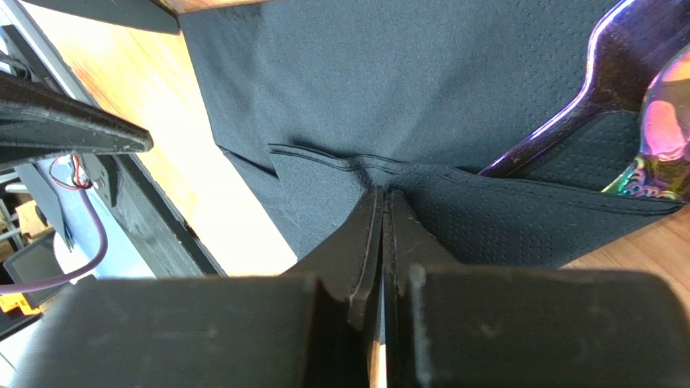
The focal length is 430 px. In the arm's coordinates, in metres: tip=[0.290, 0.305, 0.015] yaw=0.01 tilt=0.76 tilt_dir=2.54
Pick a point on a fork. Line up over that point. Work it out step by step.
Fork: at (658, 18)
Where the gripper would land: (384, 196)
Gap right in the image ≈ 0.068 m
Gap up in the image ≈ 0.068 m
Image right, in the arm's axes = (cos(yaw), sin(yaw)) = (cos(0.01), sin(0.01)) = (1.000, 0.010)
Image up, in the arm's axes = (-sin(yaw), cos(yaw)) = (-0.010, 1.000)
Move = gap right · image right + gap up · image up = 0.068 · (1.000, 0.010) + 0.068 · (-0.010, 1.000) = (0.067, 0.069) m
Target = tip + move = (0.290, 0.305) + (0.067, 0.069) = (0.357, 0.374) m
Length of the move = √(0.067² + 0.069²) = 0.096 m
Already lined up (within 0.02 m)? 0.096 ≥ 0.02, so no
